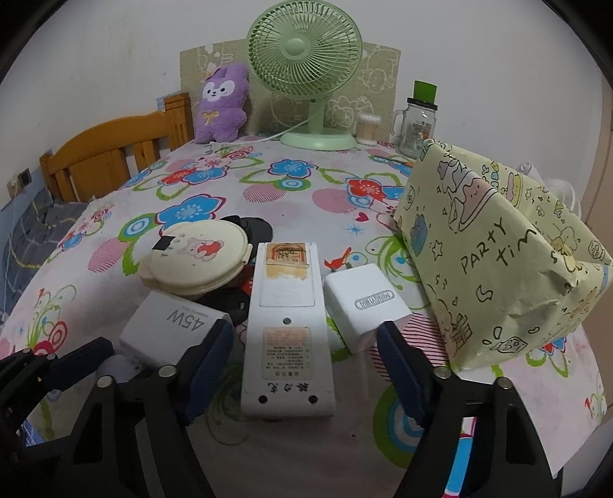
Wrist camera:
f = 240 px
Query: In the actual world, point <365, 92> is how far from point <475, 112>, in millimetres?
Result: approx 344 millimetres
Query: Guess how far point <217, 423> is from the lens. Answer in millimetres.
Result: The depth is 96 millimetres.
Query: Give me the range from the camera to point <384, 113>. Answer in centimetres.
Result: The depth is 51.2 centimetres.
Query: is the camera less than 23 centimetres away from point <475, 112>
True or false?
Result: false
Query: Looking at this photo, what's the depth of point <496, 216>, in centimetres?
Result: Roughly 8.4 centimetres.
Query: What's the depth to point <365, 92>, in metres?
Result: I'd say 0.482 metres.
